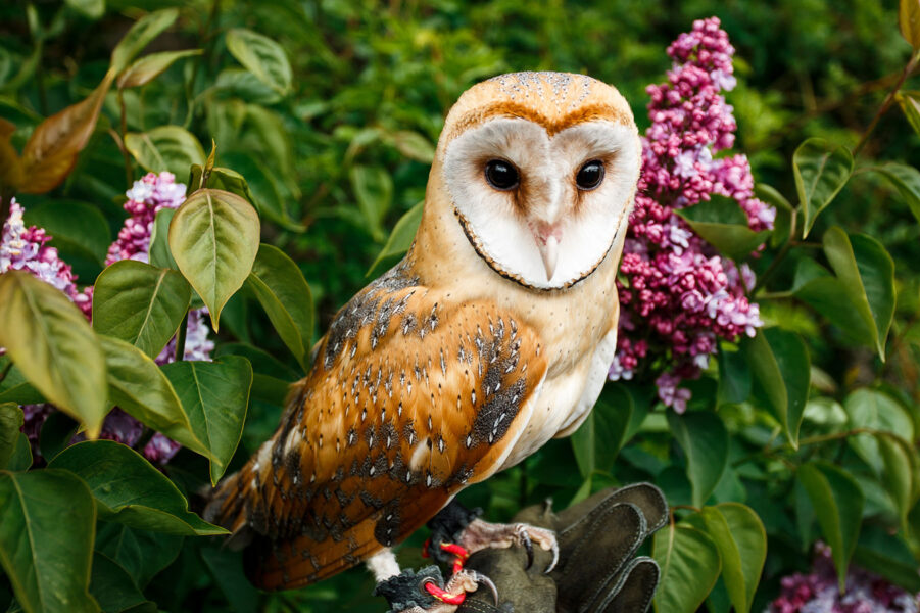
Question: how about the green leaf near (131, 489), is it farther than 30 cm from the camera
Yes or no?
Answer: yes

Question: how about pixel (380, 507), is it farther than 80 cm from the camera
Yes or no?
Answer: no

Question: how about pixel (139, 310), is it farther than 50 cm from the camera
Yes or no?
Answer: no

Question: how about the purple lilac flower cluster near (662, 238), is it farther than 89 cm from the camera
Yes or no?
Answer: no

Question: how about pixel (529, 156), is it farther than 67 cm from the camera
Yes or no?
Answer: no

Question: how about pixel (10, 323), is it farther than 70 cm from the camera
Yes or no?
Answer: no

